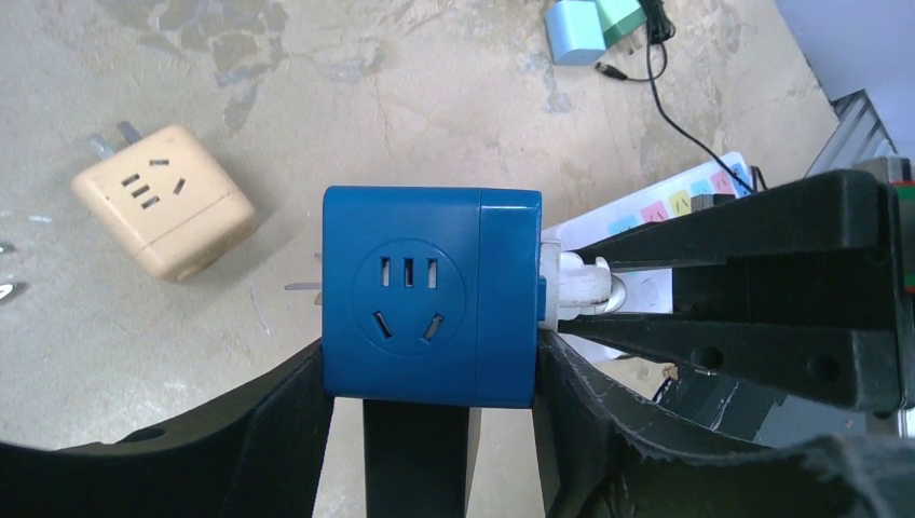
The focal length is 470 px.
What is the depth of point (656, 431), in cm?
7.5
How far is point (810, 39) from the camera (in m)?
0.57
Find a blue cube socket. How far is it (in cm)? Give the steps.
Position in the image: (429, 250)
Endpoints: (323, 296), (538, 298)
Size in pixels = √((538 − 323)² + (298 − 296)²) = 215 px
True size ≈ 5.7 cm
Depth = focal length × true size ÷ size in pixels = 470 × 5.7 ÷ 215 = 12.5 cm
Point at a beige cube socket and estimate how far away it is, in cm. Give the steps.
Position in the image: (173, 207)
Endpoints: (120, 239), (216, 163)
Size in pixels = √((216 − 120)² + (239 − 163)²) = 122 px
True size ≈ 5.5 cm
Depth = focal length × true size ÷ size in pixels = 470 × 5.5 ÷ 122 = 21.2 cm
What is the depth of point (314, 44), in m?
0.31
